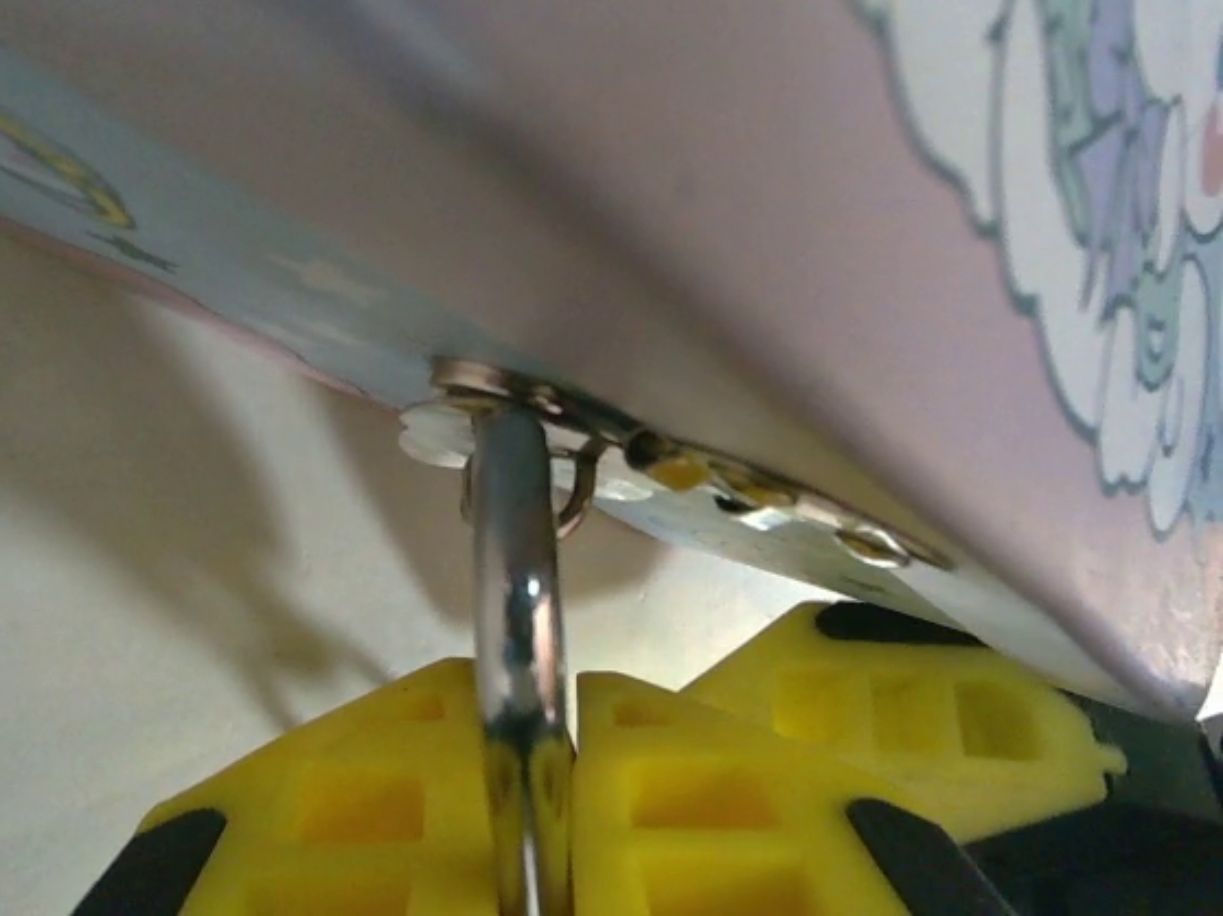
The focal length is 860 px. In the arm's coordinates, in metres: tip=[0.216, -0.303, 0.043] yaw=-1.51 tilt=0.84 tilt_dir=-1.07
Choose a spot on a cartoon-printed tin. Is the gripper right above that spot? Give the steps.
Cartoon-printed tin: pixel (741, 128)
Going straight down, the gripper lands at: (397, 635)
Offset right in the image ≈ -0.021 m (as if seen from straight overhead; perspective puts the point's pixel right of the landing spot)
Offset up in the image ≈ 0.054 m
Image right, in the arm's axes = (cos(yaw), sin(yaw)) = (cos(-1.51), sin(-1.51)) = (0.061, -0.998)
Image up, in the arm's axes = (-sin(yaw), cos(yaw)) = (0.998, 0.061)
Move = offset right × image right + offset up × image up = -0.021 × (0.061, -0.998) + 0.054 × (0.998, 0.061) = (0.053, 0.024) m
Target = tip + move = (0.216, -0.303) + (0.053, 0.024) = (0.269, -0.279) m
Length of the move = √(0.053² + 0.024²) = 0.058 m
Lined up (within 0.02 m)? 0.058 ≥ 0.02, so no
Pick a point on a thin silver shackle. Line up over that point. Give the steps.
Thin silver shackle: pixel (518, 566)
Going straight down, the gripper lands at: (397, 635)
Offset right in the image ≈ -0.019 m (as if seen from straight overhead; perspective puts the point's pixel right of the landing spot)
Offset up in the image ≈ 0.024 m
Image right, in the arm's axes = (cos(yaw), sin(yaw)) = (cos(-1.51), sin(-1.51)) = (0.061, -0.998)
Image up, in the arm's axes = (-sin(yaw), cos(yaw)) = (0.998, 0.061)
Move = offset right × image right + offset up × image up = -0.019 × (0.061, -0.998) + 0.024 × (0.998, 0.061) = (0.023, 0.020) m
Target = tip + move = (0.216, -0.303) + (0.023, 0.020) = (0.239, -0.283) m
Length of the move = √(0.023² + 0.020²) = 0.030 m
Lined up already (within 0.02 m)? 0.030 ≥ 0.02, so no
